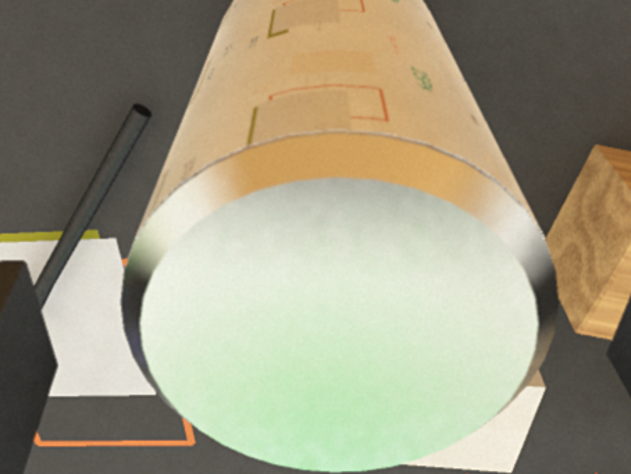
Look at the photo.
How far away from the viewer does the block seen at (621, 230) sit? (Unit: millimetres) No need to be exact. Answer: 191 millimetres
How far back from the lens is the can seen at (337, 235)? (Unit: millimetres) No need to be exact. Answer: 88 millimetres
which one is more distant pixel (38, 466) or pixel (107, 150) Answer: pixel (38, 466)
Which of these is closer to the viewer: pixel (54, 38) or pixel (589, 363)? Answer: pixel (54, 38)
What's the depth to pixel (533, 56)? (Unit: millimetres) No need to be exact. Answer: 199 millimetres
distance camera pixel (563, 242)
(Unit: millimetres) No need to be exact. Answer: 221 millimetres
